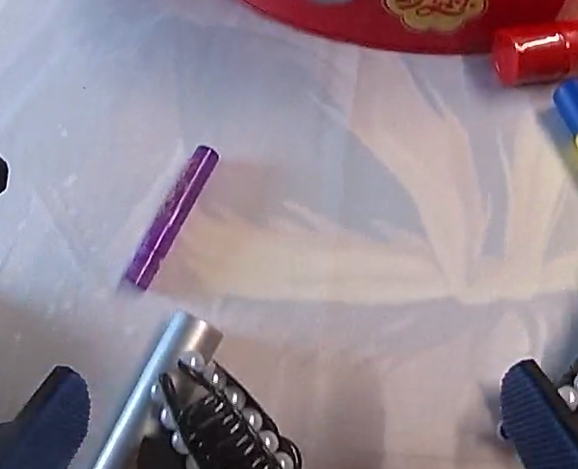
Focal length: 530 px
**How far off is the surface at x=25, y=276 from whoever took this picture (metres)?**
0.195 metres or so.

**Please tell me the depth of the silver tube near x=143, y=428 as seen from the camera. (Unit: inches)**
That's 6.0 inches.

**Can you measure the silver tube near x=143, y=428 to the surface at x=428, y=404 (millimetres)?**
Somewhere around 90 millimetres.

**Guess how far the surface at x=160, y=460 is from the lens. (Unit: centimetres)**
Close to 13.8 centimetres.

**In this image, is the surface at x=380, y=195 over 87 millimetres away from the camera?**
yep

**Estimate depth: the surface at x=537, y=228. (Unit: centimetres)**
The surface at x=537, y=228 sits about 18.0 centimetres away.

